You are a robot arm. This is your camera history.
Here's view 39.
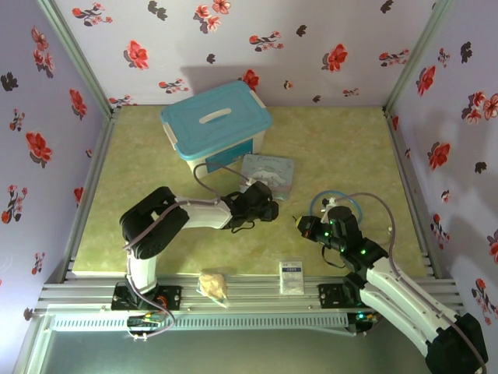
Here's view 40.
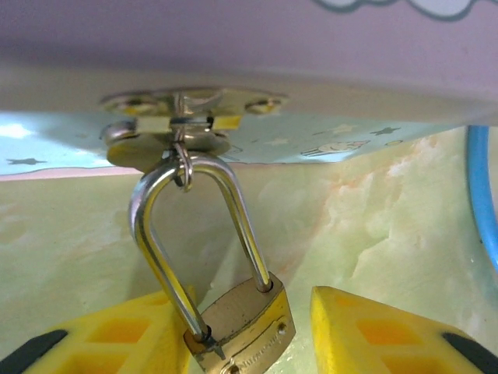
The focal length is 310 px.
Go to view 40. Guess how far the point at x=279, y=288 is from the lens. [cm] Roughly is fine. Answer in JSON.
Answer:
{"answer_cm": 9}
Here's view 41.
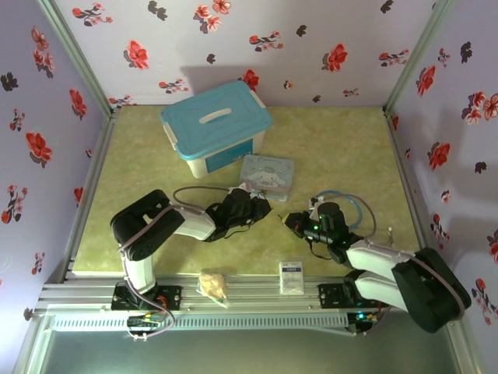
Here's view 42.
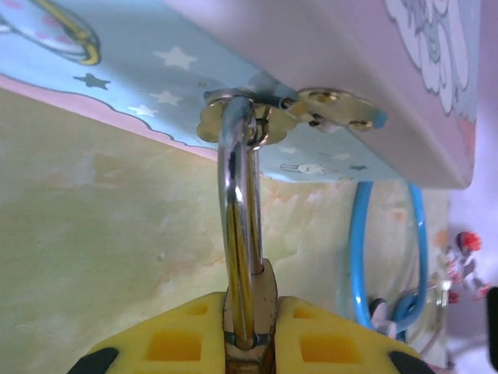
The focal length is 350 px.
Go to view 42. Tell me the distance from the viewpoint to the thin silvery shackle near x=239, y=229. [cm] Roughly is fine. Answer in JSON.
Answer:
{"answer_cm": 6}
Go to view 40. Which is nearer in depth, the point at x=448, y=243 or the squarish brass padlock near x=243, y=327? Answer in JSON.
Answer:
{"answer": "squarish brass padlock near x=243, y=327"}
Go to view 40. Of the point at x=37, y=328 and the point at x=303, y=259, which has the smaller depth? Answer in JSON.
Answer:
{"answer": "point at x=37, y=328"}
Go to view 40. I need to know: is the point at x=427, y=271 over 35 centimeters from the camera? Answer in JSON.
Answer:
{"answer": false}
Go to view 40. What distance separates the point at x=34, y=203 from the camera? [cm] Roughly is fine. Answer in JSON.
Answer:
{"answer_cm": 8}
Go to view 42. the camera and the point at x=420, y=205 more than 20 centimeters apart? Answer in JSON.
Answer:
{"answer": true}
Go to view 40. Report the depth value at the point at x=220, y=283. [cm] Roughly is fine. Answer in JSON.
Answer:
{"answer_cm": 10}
